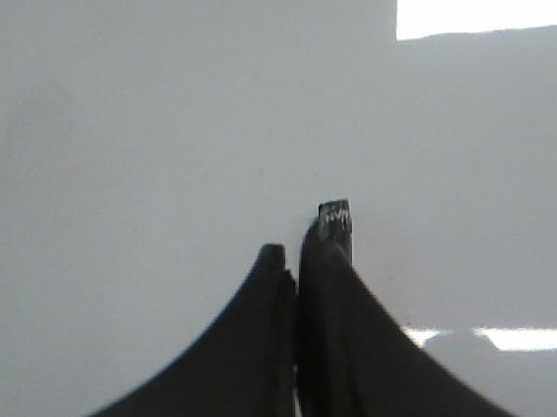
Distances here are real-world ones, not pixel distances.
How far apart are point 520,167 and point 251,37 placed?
0.703 feet

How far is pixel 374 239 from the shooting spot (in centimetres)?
40.2

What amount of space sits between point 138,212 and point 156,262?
0.122 ft

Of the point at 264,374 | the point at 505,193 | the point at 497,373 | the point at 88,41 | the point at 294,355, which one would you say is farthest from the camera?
the point at 88,41

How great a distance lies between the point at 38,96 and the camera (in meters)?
0.45

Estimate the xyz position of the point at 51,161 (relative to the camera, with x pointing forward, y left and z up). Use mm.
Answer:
(440, 162, 34)

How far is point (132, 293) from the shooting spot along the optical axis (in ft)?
1.35

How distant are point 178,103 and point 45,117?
0.10 metres

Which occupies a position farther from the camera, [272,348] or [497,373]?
[497,373]

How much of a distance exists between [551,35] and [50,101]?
36.8cm

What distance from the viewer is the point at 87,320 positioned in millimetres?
409

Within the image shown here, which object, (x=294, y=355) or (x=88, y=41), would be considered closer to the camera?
(x=294, y=355)

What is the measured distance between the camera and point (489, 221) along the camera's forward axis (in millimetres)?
396

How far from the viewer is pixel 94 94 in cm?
44.9

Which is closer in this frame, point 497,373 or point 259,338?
point 259,338

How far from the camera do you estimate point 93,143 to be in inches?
17.30

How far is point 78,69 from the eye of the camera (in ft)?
1.50

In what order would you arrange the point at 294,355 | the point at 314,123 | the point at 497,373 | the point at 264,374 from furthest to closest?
the point at 314,123, the point at 497,373, the point at 294,355, the point at 264,374

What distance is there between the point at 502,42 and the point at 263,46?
0.17m

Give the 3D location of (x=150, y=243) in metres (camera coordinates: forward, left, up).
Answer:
(0.418, 0.086, -0.023)

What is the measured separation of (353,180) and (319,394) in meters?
0.33

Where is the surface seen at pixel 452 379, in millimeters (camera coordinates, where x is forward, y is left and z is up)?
(76, -21, -21)

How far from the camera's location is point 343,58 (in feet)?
1.43
